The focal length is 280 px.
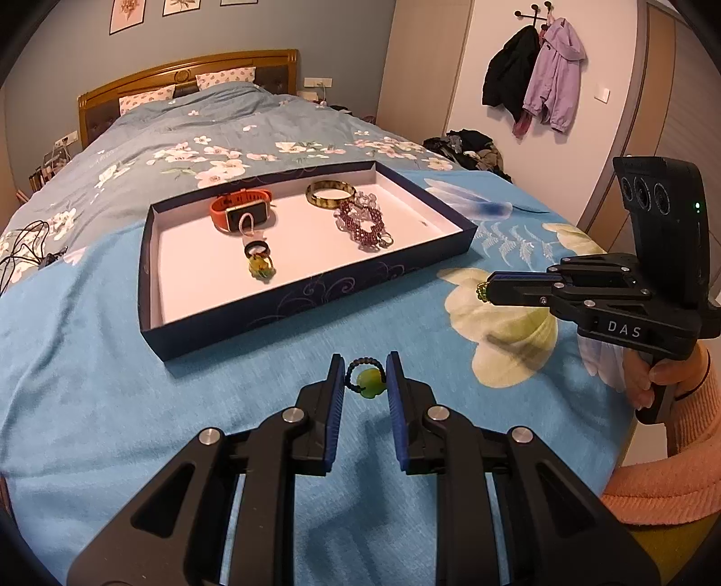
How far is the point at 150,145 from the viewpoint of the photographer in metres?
0.571

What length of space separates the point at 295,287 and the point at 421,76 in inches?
93.17

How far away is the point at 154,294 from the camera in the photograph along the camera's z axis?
173 millimetres

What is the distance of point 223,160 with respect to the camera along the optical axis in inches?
20.46

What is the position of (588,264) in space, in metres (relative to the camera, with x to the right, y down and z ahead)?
(0.166, -0.019, 0.156)

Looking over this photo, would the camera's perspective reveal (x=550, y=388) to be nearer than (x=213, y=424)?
No

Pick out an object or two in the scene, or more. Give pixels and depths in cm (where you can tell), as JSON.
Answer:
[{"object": "bangle", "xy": [329, 194]}, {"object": "green bead ring", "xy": [367, 379]}, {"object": "purple beaded bracelet", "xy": [363, 223]}, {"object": "orange watch", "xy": [241, 212], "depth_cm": 24.1}, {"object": "blue bedspread", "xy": [90, 383]}, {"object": "navy tray", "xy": [316, 295], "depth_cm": 19.0}]

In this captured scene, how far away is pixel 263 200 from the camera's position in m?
0.251

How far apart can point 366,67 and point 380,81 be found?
21.9 centimetres

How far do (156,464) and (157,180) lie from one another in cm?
52.9

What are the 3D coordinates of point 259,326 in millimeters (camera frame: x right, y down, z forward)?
(-70, 24, 178)

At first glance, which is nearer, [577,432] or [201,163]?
[577,432]

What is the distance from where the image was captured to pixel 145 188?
385 mm

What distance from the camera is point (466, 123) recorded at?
1600 mm

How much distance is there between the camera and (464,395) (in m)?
0.162

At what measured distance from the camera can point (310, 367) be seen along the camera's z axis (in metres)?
0.164

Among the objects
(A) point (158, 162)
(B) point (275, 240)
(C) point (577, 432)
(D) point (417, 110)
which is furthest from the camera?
(D) point (417, 110)

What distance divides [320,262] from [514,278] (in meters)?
0.154
